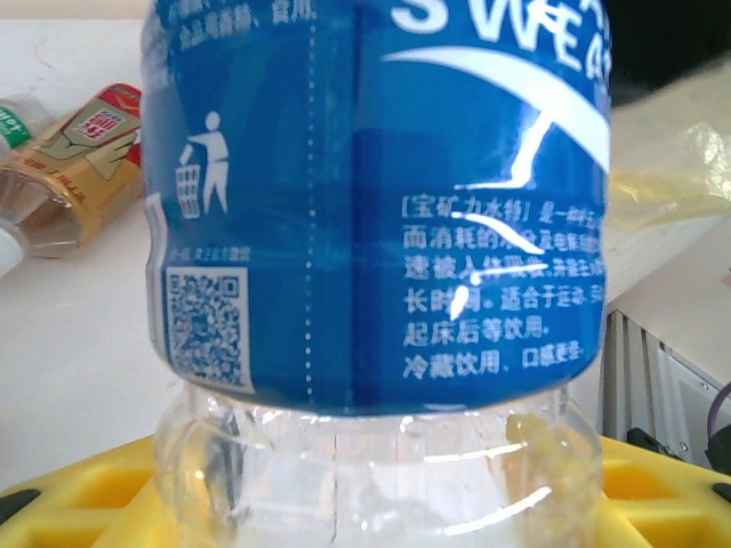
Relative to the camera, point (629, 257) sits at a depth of 12 in.
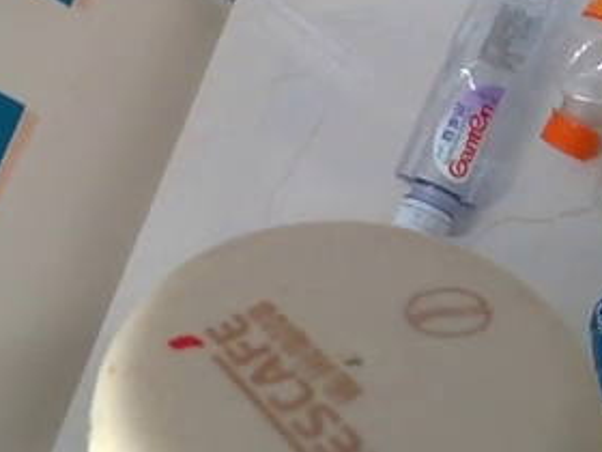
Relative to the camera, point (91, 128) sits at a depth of 33 in.
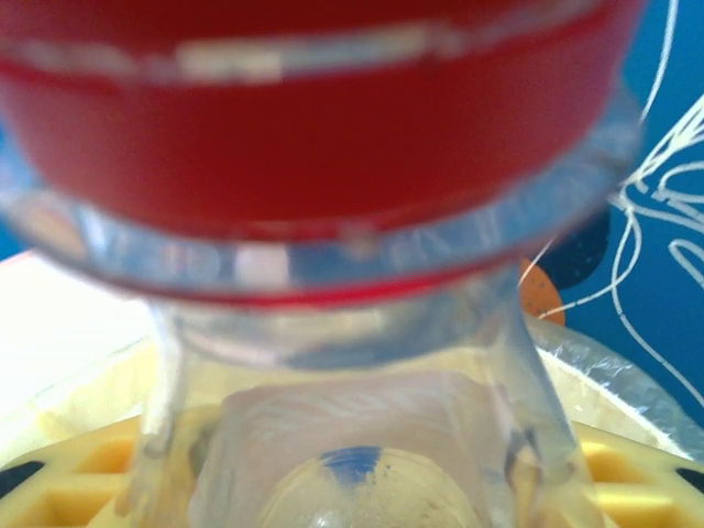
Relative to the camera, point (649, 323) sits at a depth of 7 in.
